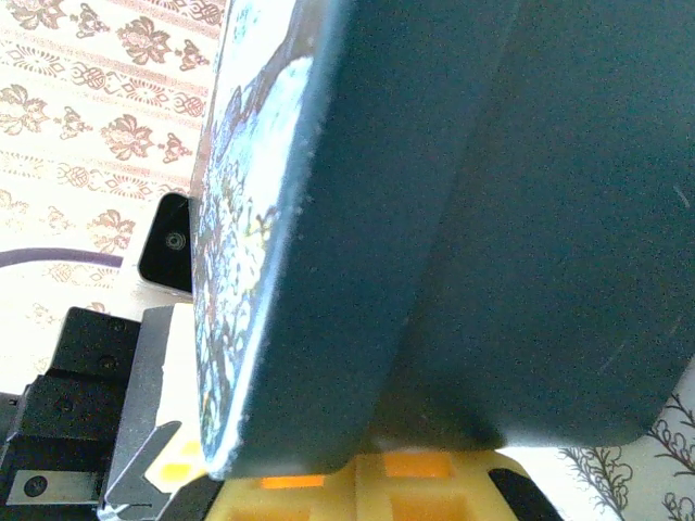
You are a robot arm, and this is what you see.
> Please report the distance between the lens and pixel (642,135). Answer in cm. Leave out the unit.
4.8
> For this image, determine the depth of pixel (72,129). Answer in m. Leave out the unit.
0.594
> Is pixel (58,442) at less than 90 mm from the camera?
No
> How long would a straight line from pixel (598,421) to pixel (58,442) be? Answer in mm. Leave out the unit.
155
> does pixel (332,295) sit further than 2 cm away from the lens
Yes
